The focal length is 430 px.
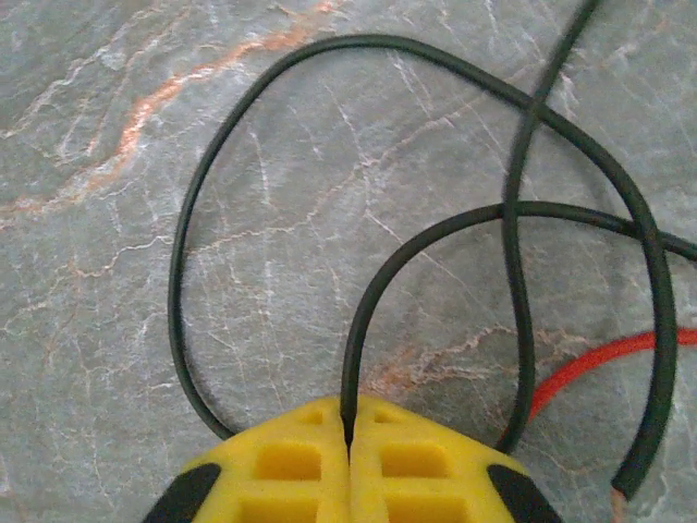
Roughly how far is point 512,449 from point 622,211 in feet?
0.192

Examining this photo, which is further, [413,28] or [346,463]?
[413,28]

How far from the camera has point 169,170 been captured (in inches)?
5.23

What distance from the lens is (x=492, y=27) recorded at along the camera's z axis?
0.332ft

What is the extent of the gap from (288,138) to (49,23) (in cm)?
10.8

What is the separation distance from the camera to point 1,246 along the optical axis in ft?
0.520

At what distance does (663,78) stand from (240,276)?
0.372ft

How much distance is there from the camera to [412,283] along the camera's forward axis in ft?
0.352

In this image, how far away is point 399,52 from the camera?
0.109 metres

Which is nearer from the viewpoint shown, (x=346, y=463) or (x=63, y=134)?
(x=346, y=463)

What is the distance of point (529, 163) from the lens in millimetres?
98

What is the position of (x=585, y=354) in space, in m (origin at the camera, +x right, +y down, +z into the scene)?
(0.051, 0.021, 0.093)

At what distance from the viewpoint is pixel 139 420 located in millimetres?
136

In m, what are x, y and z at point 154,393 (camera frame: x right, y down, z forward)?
(-0.063, 0.043, 0.134)

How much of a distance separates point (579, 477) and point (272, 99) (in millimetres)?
122

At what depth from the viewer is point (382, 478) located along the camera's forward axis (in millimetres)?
61

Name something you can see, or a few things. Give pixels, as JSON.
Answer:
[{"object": "black cable", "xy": [437, 230]}]
